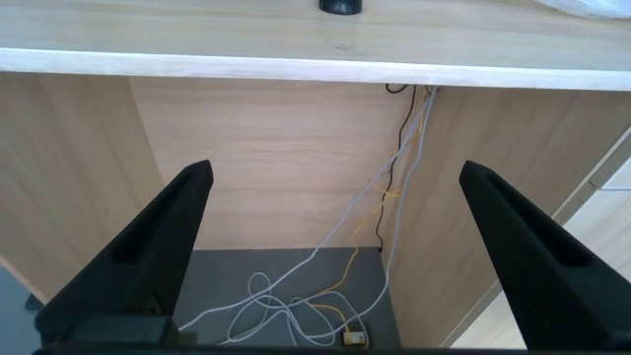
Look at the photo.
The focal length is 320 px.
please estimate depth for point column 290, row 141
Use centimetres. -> 89.7 centimetres
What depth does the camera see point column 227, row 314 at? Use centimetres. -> 107.3 centimetres
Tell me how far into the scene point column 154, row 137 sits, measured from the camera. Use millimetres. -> 856 millimetres
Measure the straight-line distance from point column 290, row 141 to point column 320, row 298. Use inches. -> 22.0 inches
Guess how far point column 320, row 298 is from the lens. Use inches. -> 43.9 inches
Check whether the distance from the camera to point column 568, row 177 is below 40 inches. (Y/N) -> Y
